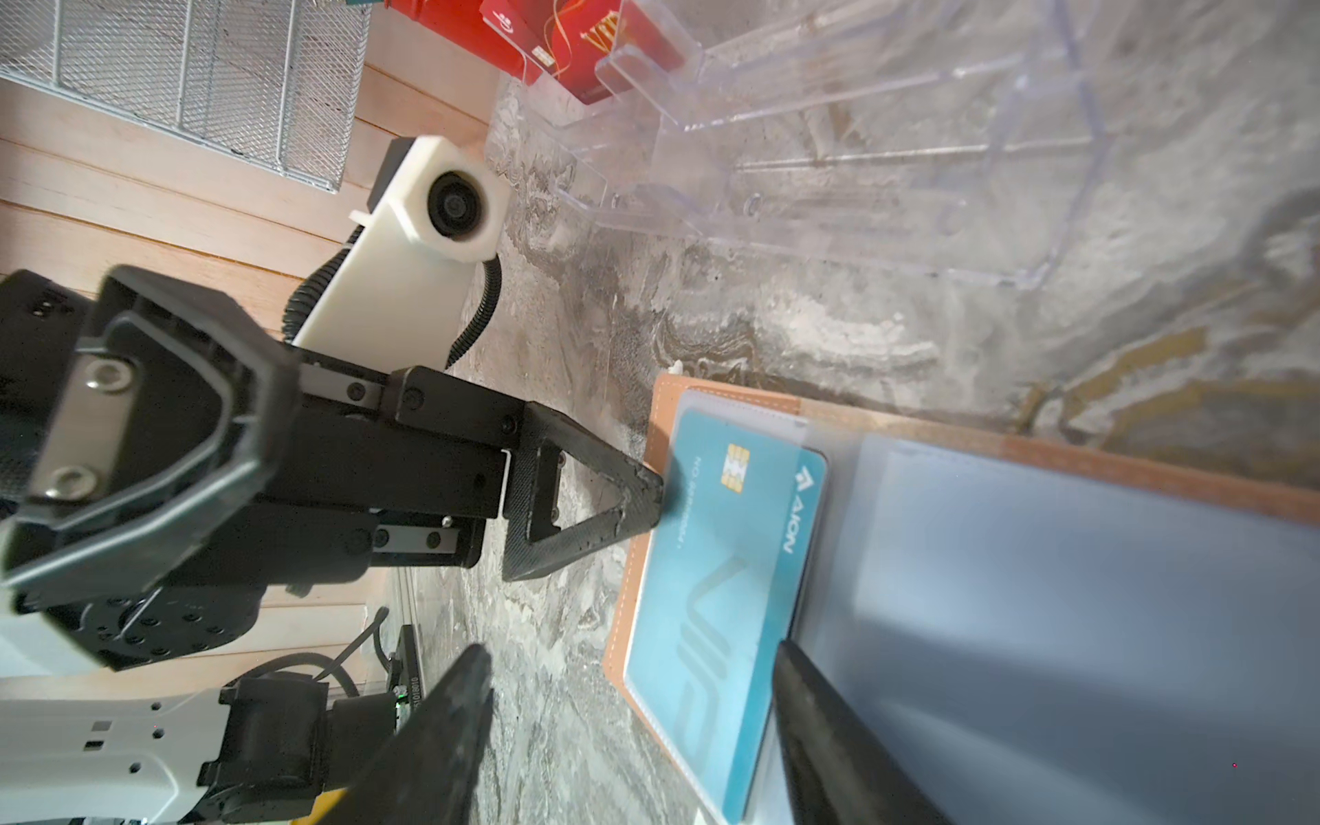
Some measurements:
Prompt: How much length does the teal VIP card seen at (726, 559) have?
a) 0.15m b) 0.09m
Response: b

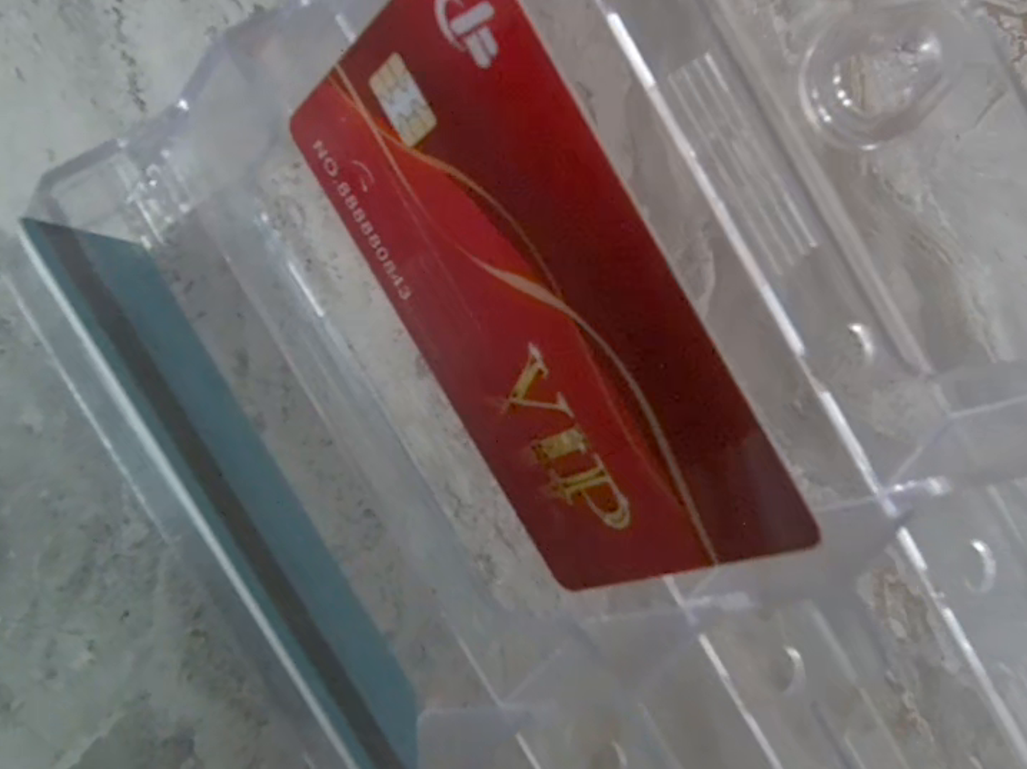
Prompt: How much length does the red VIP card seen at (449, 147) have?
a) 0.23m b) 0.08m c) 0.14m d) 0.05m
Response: b

